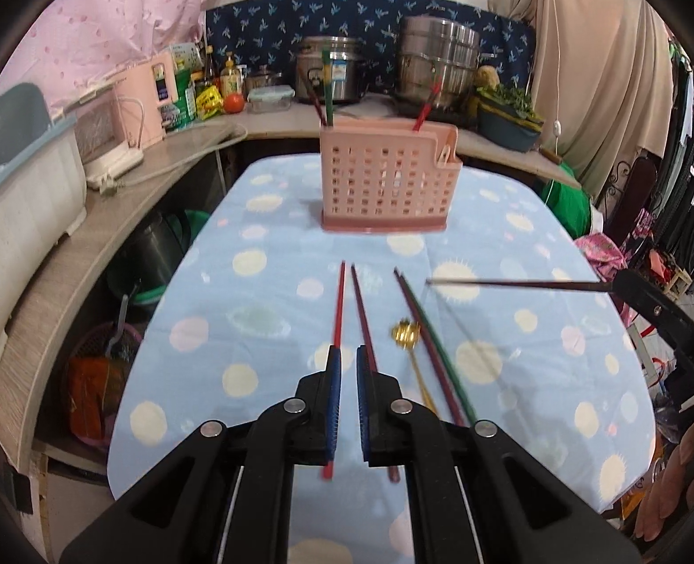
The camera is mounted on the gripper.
How far does point column 225, row 435 lie from the point of view of this shot (cm)?
=> 6.1 cm
what's the real distance point column 225, row 435 to point column 386, row 492
[cm]
=> 17.2 cm
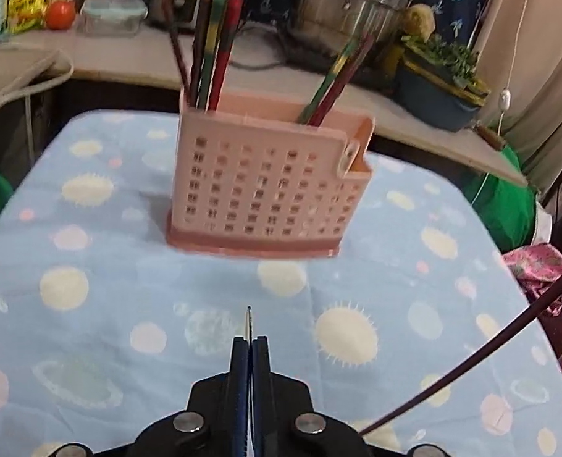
How far does point column 386, row 49 lie from the point of view of this shot (cm)?
=> 85.2 cm
what's the real distance point column 254, row 133 to point column 107, row 146
[cm]
=> 27.3 cm
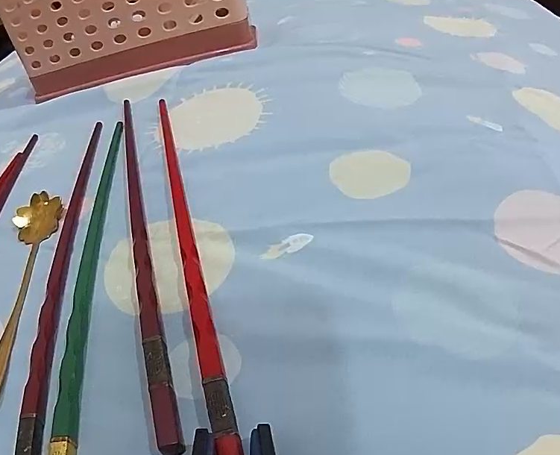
How far does point column 98, row 428 lie from the point of view of this shot (cm)?
=> 12.6 cm
what's the real distance point column 408, row 51 to point column 163, row 315
[cm]
=> 24.5 cm
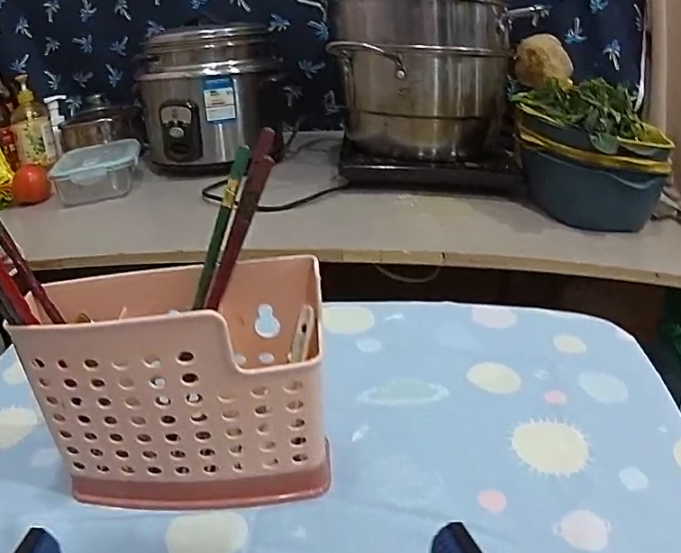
How far does point column 140, row 129 lie from the point of view of this shot (cm)?
=> 110.3 cm
what's the real distance point column 262, row 484 to point column 573, row 117
[cm]
=> 59.2 cm
